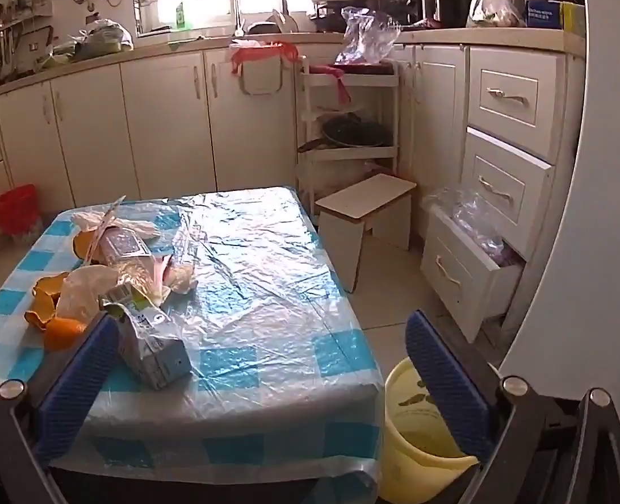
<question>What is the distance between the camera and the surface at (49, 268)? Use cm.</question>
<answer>38.4</answer>
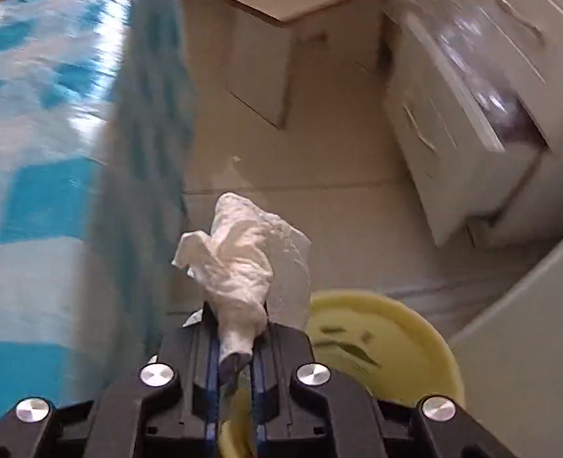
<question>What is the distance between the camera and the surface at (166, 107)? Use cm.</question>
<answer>45.2</answer>
